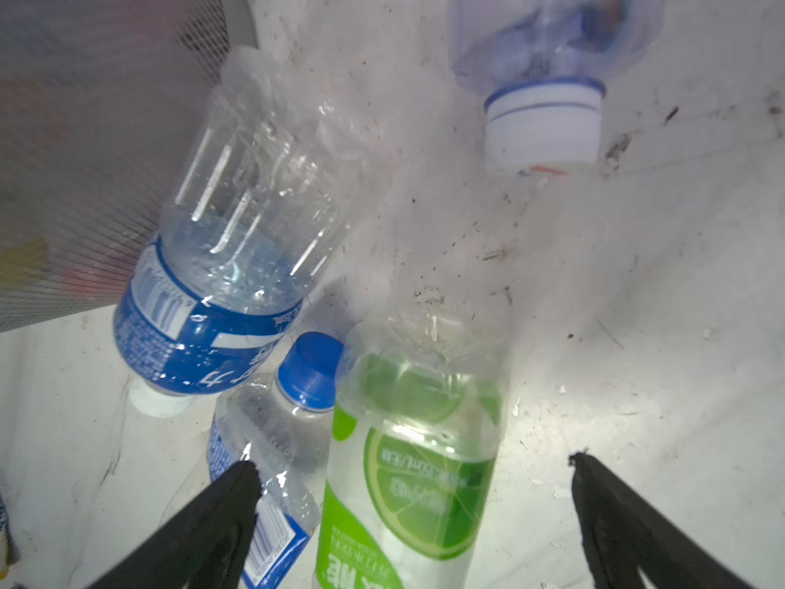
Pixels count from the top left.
Prompt: Suppose the white cap seen at (x=542, y=117) gets bumped leftward in the photo. Does that move it toward the centre?
Response: yes

Prompt: If this photo were rotated 180 degrees, would the white cap seen at (x=542, y=117) end up left of centre?
Response: yes

